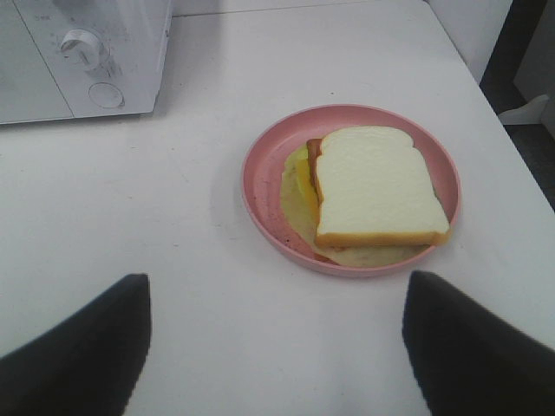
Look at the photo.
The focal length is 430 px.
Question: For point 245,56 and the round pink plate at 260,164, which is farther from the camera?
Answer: point 245,56

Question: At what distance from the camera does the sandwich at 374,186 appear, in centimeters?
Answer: 38.7 centimetres

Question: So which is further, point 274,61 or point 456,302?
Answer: point 274,61

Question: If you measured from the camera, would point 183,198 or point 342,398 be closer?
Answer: point 342,398

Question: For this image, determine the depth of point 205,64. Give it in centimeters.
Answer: 60.2 centimetres

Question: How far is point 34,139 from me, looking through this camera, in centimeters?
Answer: 51.7 centimetres

